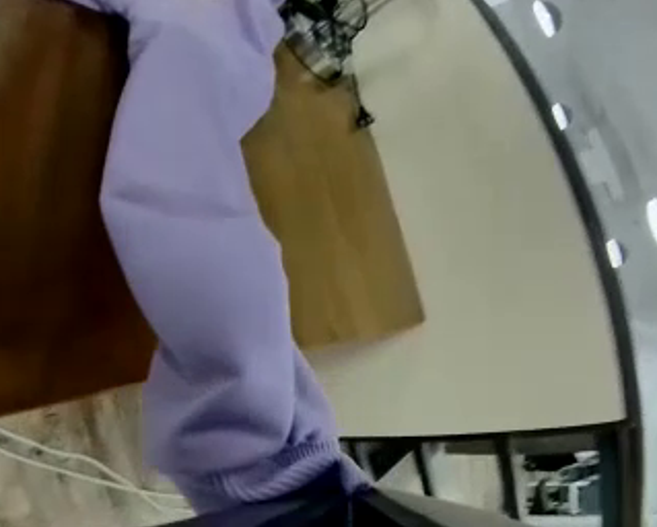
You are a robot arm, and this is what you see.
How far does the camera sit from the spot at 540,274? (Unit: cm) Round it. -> 35 centimeters
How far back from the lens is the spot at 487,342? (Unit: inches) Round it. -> 15 inches
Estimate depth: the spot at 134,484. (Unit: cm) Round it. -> 62 centimeters
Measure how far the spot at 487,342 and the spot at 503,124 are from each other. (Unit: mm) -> 312 millimeters
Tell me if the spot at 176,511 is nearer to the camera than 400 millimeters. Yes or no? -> no
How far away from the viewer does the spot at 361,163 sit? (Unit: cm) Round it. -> 46 centimeters
